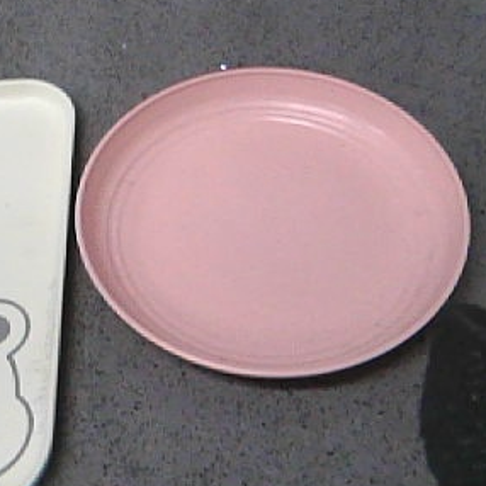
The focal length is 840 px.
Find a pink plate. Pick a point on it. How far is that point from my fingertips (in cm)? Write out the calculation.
Where the fingertips would meet: pixel (154, 362), depth ≈ 12.0 cm
Pink plate: pixel (274, 220), depth ≈ 45.5 cm
Forward = object depth - fingertip depth = 45.5 - 12.0 = 33.5 cm
Right of the fingertips ≈ 6.5 cm
Down from the fingertips ≈ 0.7 cm
Total distance = sqrt(forward^2 + right^2 + down^2) = sqrt(33.5^2 + 6.5^2 + 0.7^2) = 34.1 cm
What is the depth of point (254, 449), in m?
0.378
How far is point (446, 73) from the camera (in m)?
0.531
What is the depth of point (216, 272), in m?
0.436
